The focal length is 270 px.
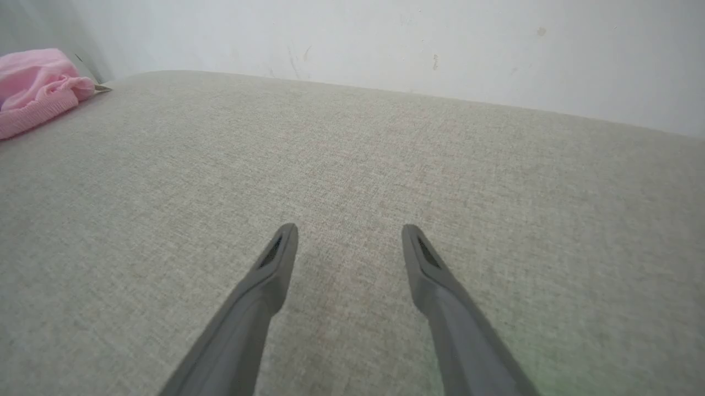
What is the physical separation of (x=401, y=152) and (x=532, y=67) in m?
0.291

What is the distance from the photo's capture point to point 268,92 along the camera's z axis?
0.287m

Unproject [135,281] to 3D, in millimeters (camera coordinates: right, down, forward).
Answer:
(-92, 37, 113)

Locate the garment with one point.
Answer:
(36, 87)

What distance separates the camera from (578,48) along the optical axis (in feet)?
0.992

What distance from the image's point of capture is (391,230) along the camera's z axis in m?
0.124

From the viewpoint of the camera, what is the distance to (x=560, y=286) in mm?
99

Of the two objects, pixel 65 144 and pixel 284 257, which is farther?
pixel 65 144

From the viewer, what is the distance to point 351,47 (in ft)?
1.414

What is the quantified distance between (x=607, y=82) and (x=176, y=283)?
460mm

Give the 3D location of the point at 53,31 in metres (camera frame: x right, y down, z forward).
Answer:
(-0.863, -0.481, 0.727)

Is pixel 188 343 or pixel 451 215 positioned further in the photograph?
pixel 451 215

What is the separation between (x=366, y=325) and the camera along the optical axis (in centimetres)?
9.4

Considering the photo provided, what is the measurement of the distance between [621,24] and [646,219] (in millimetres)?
288

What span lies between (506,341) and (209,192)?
6.07 inches

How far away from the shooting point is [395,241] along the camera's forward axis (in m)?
0.119

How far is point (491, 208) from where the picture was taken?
0.430 feet

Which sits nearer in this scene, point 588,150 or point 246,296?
point 246,296

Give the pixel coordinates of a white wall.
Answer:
(385, 38)
